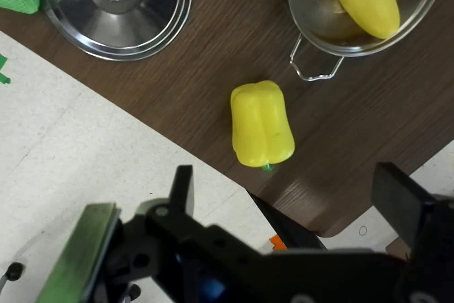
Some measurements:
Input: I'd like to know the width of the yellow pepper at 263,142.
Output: 4.3 centimetres.
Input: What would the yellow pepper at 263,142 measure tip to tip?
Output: 6.4 centimetres.
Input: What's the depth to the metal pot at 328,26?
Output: 24.5 centimetres.
